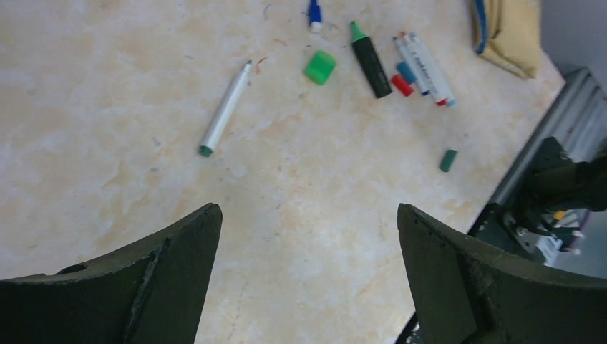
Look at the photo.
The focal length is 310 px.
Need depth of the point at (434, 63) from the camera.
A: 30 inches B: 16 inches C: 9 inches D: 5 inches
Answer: B
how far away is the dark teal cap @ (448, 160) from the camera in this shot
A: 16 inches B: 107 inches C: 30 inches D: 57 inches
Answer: A
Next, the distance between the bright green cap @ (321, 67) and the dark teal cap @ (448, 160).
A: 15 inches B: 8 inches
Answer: B
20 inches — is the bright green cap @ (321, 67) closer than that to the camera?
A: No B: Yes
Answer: B
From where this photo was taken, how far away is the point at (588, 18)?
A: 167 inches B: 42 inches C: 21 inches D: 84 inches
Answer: C
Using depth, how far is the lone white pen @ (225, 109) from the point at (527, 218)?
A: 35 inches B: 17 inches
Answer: B
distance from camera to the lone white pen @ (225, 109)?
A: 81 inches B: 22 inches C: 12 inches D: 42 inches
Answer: C
